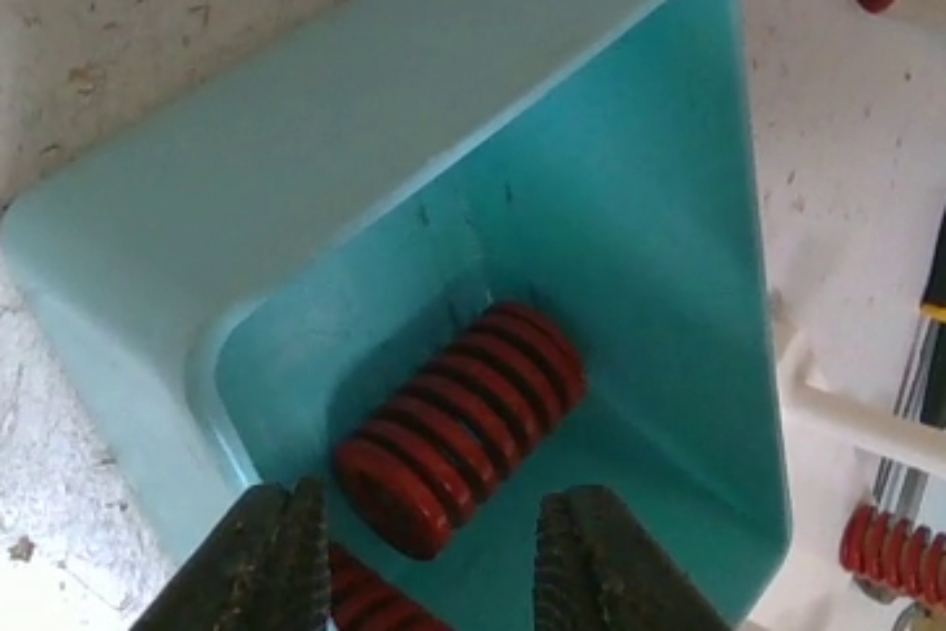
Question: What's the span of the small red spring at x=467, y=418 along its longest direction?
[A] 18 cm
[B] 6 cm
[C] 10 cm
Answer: B

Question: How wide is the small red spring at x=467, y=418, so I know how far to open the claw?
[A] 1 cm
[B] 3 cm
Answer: B

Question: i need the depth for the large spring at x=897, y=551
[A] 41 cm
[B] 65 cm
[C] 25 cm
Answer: A

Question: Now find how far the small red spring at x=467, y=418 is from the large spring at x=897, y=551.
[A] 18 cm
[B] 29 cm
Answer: B

